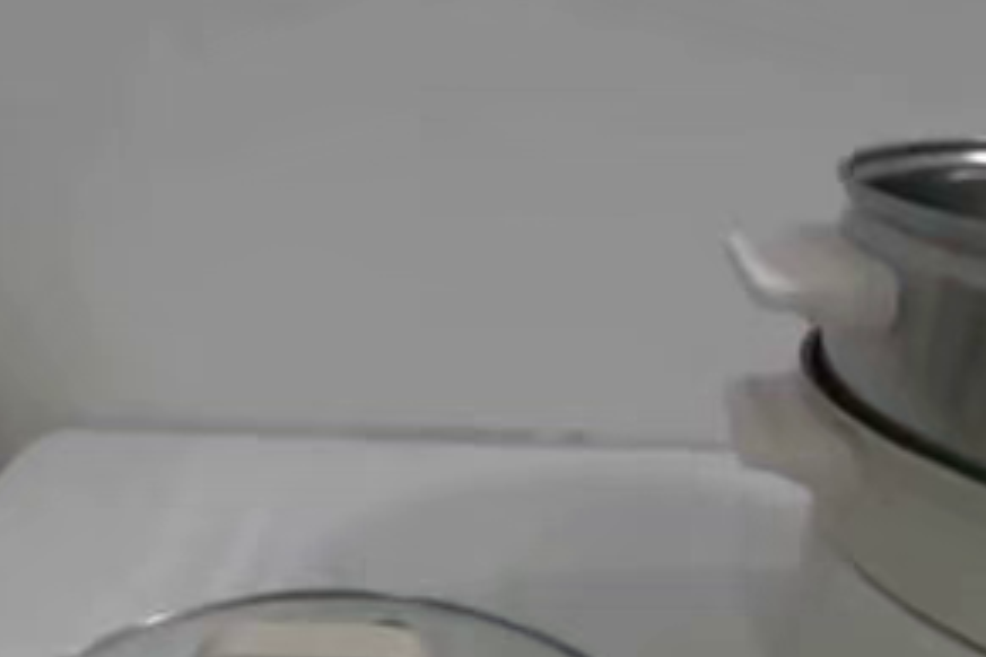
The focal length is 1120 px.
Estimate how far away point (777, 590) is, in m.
0.56
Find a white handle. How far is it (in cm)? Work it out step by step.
Pixel: (808, 276)
Opposite edges: (740, 279), (896, 279)
Apparent size = 896 - 740 = 156 px
Physical size ~ 4.8 cm
Distance = focal length * physical size / apparent size = 1120 * 4.8 / 156 = 34.5 cm
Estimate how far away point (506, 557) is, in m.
0.60
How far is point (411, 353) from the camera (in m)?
0.73
